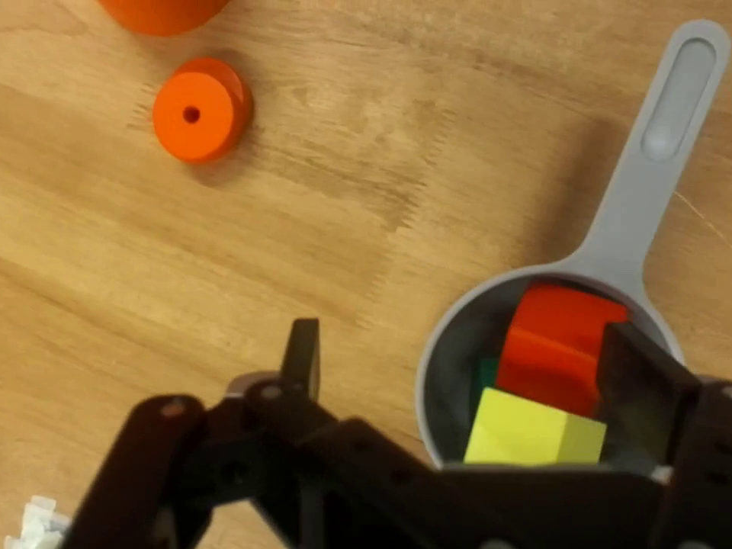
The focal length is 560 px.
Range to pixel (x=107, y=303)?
It's about 25.6 cm away.
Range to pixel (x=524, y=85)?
It's about 23.4 cm away.
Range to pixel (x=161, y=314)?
It's about 25.4 cm away.
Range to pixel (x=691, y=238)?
It's about 23.1 cm away.
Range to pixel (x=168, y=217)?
It's about 25.1 cm away.
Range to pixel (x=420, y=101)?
It's about 23.9 cm away.
